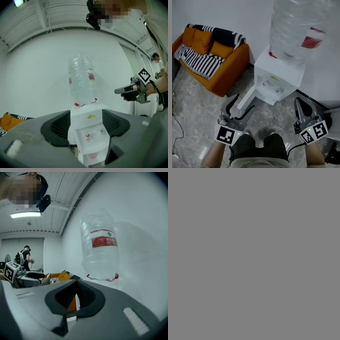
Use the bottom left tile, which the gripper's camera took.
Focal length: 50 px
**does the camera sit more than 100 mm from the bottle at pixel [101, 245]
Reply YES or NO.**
YES.

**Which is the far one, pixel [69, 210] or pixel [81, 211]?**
Pixel [69, 210].

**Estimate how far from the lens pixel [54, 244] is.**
2614 mm.

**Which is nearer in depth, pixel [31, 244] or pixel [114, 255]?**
Pixel [114, 255].

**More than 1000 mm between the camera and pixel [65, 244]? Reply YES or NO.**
YES.

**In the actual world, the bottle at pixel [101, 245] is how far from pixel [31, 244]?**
3699 mm.

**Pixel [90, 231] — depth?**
289 mm.

